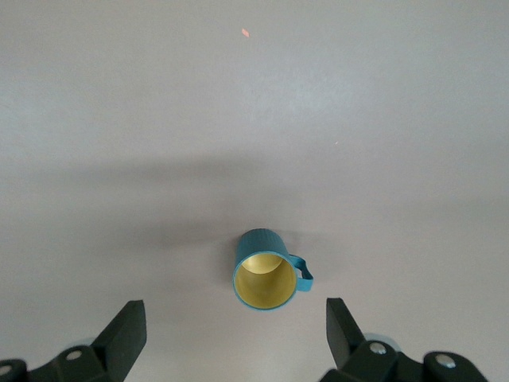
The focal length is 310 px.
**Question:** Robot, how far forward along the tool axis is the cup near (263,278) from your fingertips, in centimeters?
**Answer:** 28.3 centimeters

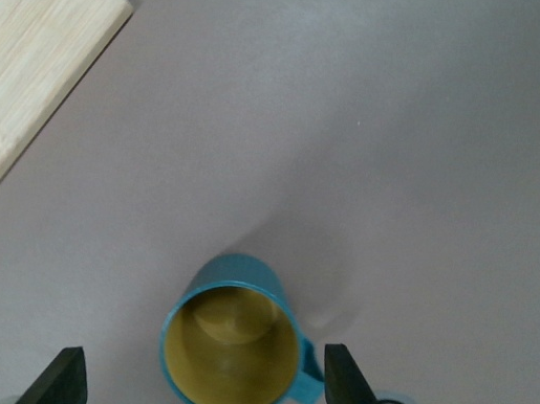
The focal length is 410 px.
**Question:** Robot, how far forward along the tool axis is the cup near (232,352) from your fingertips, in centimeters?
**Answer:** 14.1 centimeters

